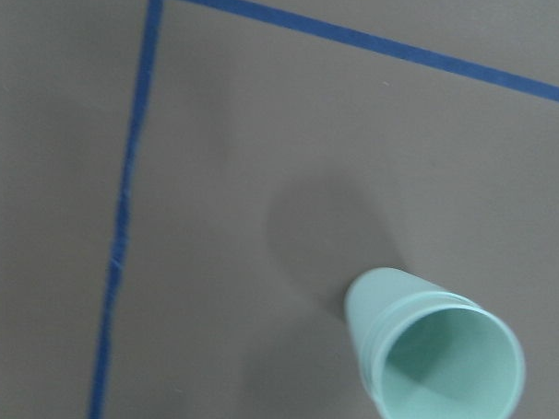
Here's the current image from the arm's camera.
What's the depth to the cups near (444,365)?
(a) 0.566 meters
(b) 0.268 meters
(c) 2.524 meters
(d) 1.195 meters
b
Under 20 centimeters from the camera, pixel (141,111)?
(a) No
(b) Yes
a
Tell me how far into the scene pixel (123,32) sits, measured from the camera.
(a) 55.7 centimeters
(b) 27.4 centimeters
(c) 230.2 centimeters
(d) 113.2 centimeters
b
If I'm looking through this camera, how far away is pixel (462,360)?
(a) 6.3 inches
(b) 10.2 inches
b
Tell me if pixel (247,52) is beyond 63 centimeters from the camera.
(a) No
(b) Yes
a
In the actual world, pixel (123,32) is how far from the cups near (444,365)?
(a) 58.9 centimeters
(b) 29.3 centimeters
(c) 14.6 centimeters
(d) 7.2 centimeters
b
